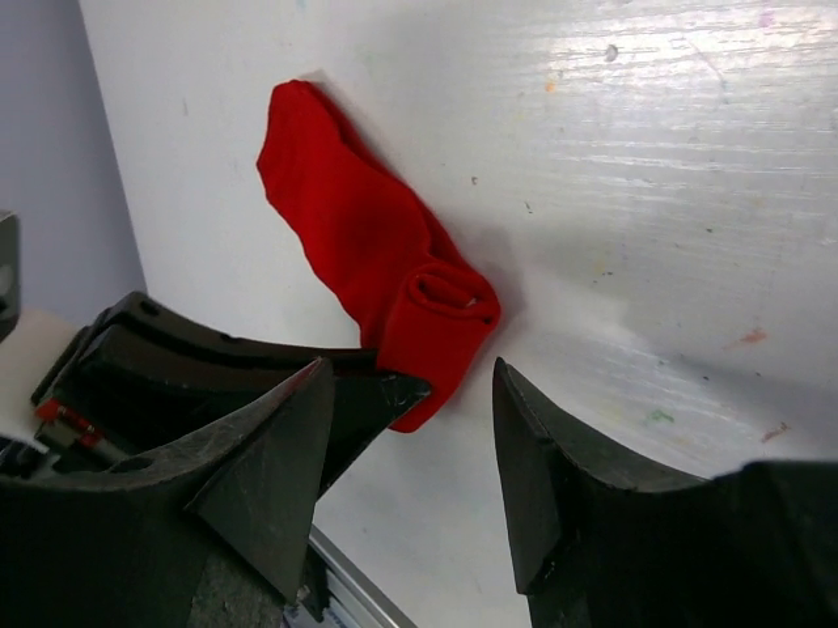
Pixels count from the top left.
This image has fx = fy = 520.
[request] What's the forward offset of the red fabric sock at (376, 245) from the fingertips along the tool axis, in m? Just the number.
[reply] 0.091
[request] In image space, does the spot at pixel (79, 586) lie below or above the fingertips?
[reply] below
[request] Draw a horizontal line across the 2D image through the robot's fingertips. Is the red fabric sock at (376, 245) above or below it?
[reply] above
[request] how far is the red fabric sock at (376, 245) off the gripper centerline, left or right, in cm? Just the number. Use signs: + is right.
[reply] -1.9
